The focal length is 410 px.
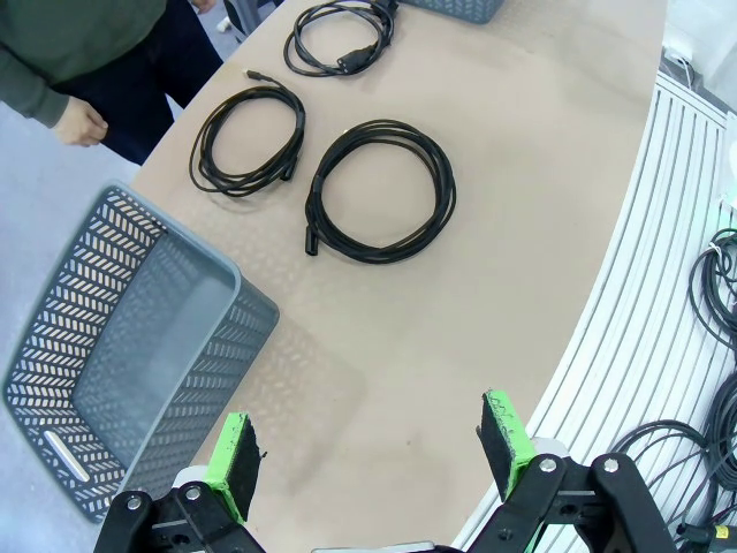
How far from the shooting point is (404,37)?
0.510 meters

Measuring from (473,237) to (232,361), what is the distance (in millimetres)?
282

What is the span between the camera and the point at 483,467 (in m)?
0.388

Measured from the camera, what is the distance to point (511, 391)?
402 millimetres

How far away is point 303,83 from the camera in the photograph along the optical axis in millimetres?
508

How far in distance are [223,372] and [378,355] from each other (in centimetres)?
15.6

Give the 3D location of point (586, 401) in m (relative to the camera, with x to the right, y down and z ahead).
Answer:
(0.302, 0.148, 0.532)

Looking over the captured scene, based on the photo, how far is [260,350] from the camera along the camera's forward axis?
1.430ft

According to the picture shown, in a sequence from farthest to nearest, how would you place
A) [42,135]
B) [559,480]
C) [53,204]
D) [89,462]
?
[42,135], [53,204], [89,462], [559,480]

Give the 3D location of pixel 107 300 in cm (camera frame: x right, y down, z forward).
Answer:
(-33.6, 0.3, 44.7)

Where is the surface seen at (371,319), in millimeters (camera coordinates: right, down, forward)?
(-5, 23, 431)

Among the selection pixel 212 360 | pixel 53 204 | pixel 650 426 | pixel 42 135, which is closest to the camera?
pixel 212 360

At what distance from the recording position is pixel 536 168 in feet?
1.473

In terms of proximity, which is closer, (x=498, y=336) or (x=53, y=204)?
(x=498, y=336)

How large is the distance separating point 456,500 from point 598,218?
1.146 feet

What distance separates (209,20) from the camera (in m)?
1.574

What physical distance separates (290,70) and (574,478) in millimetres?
584

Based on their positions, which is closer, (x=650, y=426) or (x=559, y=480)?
(x=559, y=480)

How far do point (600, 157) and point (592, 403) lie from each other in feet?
1.114

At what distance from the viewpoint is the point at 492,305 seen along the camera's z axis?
0.422 meters

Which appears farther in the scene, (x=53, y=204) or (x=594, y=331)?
(x=53, y=204)

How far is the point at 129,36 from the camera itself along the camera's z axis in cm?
54.9

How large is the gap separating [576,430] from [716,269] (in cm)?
37.6
